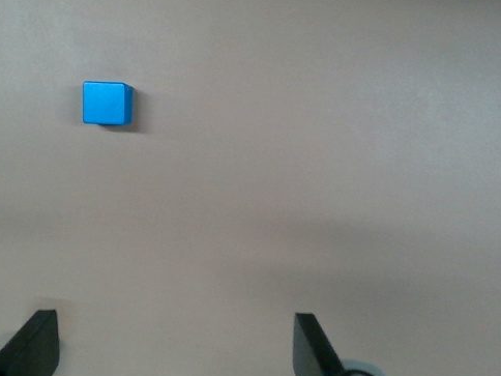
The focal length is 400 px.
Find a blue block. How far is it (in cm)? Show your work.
Position in the image: (106, 103)
Endpoints: (108, 82), (108, 125)
Size in pixels = 125 − 82 = 43 px
Actual size ≈ 5.1 cm
Distance = focal length × actual size / size in pixels = 400 × 5.1 / 43 = 47.4 cm
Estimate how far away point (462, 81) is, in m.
0.513
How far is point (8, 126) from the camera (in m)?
0.523
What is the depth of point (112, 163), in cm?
53.0
